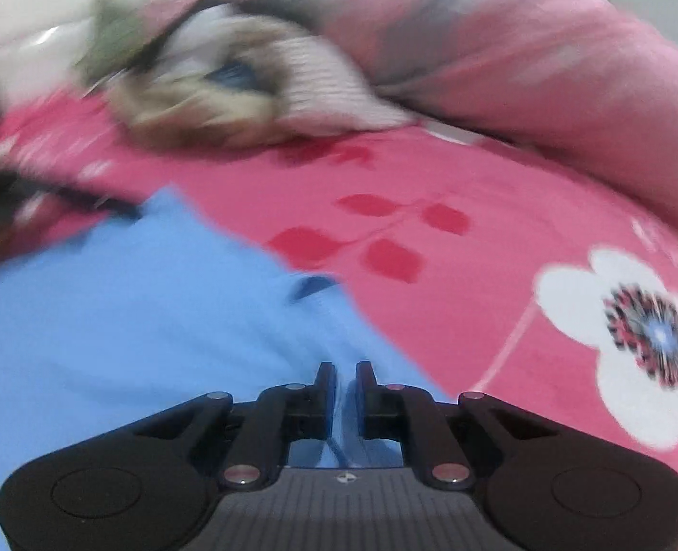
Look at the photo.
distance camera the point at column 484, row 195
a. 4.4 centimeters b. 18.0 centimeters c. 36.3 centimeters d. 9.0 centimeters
c
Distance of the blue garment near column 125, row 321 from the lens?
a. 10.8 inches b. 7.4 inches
b
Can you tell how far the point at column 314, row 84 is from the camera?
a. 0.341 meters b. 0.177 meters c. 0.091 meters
a
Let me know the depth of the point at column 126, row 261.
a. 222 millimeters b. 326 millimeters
a
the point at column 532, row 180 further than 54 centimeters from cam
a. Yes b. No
b
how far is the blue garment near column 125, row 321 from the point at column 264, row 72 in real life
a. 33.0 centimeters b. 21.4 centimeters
a
